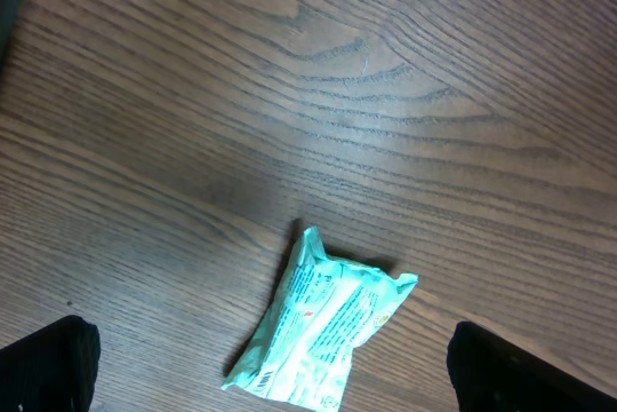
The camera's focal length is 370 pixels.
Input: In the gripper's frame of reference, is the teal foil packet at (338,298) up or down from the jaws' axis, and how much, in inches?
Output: Down by 2.7 inches.
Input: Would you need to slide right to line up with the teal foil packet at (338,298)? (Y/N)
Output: Y.
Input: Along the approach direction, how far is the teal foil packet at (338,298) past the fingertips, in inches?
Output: 3.8 inches.
